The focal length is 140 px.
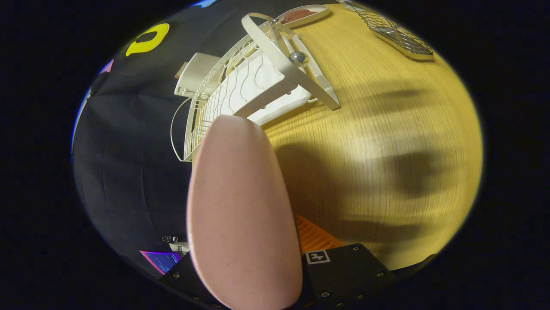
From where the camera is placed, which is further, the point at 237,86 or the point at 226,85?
the point at 226,85

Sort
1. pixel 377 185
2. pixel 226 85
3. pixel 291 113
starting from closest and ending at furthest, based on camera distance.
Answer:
pixel 377 185 → pixel 291 113 → pixel 226 85

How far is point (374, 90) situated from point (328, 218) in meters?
0.19

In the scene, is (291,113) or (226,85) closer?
(291,113)

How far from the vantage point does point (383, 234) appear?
0.11m

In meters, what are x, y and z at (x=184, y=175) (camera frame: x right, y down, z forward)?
(-0.668, 0.119, 0.820)

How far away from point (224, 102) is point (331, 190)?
340mm

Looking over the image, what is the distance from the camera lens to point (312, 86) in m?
0.10

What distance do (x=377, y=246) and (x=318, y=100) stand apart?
0.23 m

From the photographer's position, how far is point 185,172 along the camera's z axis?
2.719 feet

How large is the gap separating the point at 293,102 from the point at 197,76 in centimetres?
40.5

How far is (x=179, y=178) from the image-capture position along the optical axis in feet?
2.60

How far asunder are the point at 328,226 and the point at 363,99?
186mm

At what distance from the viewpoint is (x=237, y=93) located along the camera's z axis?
0.908 ft

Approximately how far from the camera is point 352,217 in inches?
5.43

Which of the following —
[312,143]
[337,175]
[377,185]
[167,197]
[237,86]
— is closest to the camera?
[377,185]

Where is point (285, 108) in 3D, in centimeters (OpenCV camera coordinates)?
(0.7, -7.5, 16.5)

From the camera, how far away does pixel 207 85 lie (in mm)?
357

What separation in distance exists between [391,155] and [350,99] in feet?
0.28

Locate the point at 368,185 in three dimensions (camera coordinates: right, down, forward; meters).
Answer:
(0.096, 0.031, 0.129)

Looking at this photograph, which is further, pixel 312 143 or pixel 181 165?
pixel 181 165

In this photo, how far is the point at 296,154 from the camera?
7.68 inches

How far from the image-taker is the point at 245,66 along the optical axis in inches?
10.85
